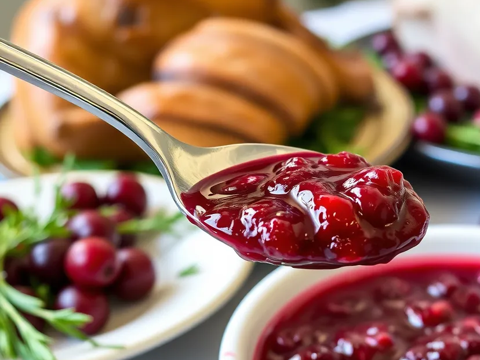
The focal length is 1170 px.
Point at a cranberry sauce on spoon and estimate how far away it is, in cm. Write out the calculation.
Pixel: (311, 210)
Edge pixels: (184, 203), (428, 216)
Apparent size = sqrt((428 - 184)^2 + (216 - 203)^2) = 244 px
Actual size ≈ 5.4 cm
Depth = focal length * actual size / apparent size = 1170 * 5.4 / 244 = 25.9 cm
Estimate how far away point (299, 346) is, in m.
0.282
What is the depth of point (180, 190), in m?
0.269
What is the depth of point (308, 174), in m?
0.266
